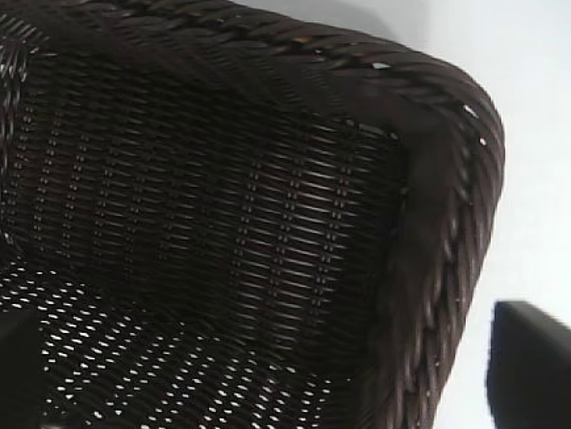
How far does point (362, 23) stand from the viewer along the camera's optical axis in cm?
33.7

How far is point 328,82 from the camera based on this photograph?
27.1 centimetres

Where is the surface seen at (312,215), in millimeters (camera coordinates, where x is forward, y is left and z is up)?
(355, -14, 0)

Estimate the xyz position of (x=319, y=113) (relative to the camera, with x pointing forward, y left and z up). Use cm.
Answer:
(34.3, -1.7, 5.2)

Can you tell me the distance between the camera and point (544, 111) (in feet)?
1.05

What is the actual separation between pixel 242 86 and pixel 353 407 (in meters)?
0.16

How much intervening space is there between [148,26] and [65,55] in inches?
5.11

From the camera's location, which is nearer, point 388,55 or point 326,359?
point 388,55

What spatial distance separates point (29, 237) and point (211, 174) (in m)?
0.12

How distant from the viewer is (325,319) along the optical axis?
35.8 cm

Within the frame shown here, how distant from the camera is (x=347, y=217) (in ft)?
1.15

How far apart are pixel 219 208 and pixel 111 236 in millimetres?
69

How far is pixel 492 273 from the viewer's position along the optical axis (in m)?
0.34

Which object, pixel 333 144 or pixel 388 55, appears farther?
pixel 333 144

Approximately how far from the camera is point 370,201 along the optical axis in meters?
0.35

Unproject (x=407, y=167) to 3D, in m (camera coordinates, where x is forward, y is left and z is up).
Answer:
(0.336, -0.060, 0.023)

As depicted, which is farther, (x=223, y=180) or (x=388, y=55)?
(x=223, y=180)

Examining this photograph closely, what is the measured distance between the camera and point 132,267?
386 mm

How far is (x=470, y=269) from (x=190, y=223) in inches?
7.02

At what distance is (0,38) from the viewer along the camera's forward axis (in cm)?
37.4

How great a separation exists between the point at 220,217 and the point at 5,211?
0.457ft
